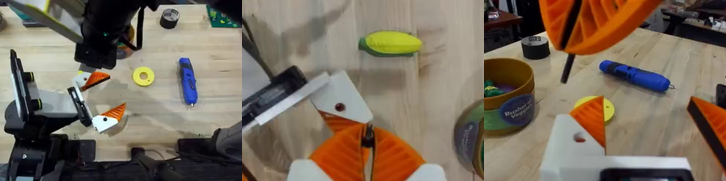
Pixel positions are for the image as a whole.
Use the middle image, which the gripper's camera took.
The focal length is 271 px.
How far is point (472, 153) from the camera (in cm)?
37.0
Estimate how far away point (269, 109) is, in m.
0.222
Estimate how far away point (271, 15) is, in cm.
38.7
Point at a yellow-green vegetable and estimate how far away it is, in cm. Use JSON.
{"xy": [391, 42], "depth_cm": 38.5}
